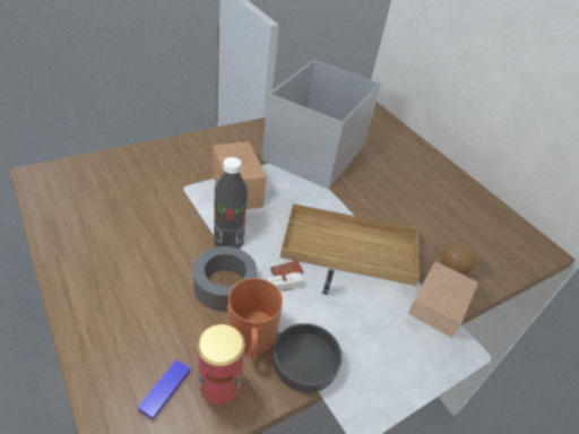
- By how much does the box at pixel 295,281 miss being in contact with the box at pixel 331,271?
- 4.0 cm.
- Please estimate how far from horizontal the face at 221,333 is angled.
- 0°.
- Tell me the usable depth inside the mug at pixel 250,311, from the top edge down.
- 8.8 cm.
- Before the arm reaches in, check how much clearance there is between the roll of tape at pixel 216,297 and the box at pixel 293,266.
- 3.8 cm.
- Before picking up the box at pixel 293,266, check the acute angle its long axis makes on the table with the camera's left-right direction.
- 24°.
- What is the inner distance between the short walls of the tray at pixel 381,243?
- 27.5 cm.
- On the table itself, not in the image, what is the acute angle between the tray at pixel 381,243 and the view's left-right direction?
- 10°.
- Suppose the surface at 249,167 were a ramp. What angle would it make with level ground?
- 0°.
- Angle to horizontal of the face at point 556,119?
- 90°.
